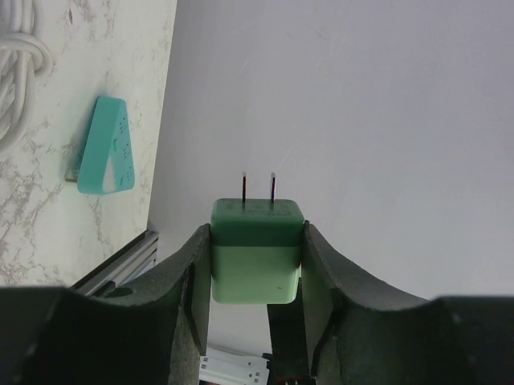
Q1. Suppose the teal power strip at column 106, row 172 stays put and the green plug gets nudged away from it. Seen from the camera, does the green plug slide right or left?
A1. right

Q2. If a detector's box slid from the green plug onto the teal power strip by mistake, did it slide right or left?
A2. left

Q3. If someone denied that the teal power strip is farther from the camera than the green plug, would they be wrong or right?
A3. wrong

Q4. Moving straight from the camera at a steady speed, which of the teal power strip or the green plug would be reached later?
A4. the teal power strip

